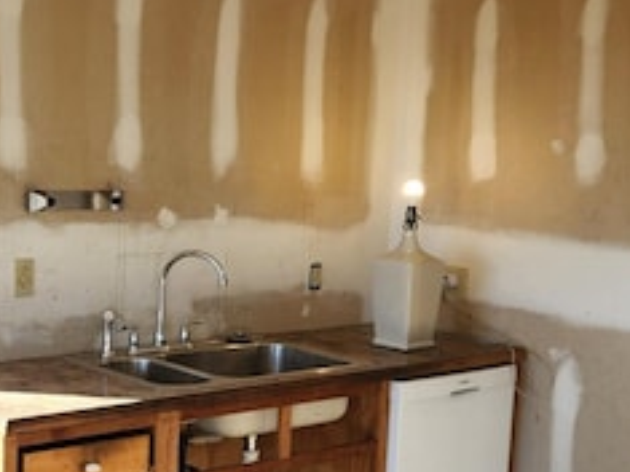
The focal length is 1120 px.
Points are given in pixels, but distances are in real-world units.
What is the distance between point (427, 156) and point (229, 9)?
3.11 feet

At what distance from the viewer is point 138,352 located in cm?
333

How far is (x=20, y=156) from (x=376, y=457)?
139cm

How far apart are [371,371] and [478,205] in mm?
902

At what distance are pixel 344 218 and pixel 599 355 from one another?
3.19 feet

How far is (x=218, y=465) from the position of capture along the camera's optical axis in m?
3.36

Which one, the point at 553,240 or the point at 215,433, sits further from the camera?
the point at 553,240

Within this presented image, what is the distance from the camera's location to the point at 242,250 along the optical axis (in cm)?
372

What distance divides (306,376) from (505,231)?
1.06m

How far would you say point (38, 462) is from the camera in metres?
2.57

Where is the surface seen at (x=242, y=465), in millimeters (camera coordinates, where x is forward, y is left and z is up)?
(3123, 204, -645)

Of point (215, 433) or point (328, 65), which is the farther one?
point (328, 65)

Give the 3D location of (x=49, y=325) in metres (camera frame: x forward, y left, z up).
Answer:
(3.21, 0.78, -0.26)

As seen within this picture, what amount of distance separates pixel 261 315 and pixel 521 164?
990 millimetres

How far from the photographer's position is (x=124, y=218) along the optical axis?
3374mm

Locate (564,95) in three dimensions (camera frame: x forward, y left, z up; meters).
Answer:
(3.75, -0.78, 0.44)

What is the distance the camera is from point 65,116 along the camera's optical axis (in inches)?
126

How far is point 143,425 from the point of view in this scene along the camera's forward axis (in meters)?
2.78

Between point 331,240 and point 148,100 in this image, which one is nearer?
point 148,100

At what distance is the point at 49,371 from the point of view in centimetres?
302

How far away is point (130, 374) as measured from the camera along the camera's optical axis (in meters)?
3.17
